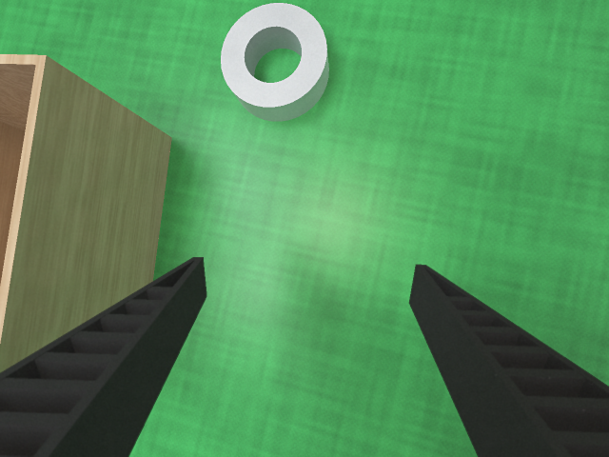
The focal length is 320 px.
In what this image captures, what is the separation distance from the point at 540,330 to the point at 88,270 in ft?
0.728

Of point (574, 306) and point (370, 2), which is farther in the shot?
point (370, 2)

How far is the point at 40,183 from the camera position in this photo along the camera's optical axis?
118mm

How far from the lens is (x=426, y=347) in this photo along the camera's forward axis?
0.558 ft

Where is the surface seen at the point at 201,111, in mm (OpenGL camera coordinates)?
(-64, 72, -197)

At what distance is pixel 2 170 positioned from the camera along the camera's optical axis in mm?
195

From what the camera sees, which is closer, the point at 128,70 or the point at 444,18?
the point at 444,18

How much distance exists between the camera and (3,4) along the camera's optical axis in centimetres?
22.3

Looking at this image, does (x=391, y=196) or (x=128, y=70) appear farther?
(x=128, y=70)

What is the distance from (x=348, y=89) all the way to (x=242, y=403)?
0.190 metres

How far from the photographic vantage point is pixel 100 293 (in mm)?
152

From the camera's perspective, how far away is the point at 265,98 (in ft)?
0.565

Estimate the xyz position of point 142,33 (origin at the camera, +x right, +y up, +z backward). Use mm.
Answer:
(-105, 126, -207)

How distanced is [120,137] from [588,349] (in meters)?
0.255

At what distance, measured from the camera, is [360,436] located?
171mm

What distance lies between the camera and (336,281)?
0.587 feet

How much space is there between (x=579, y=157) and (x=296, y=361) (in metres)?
0.186
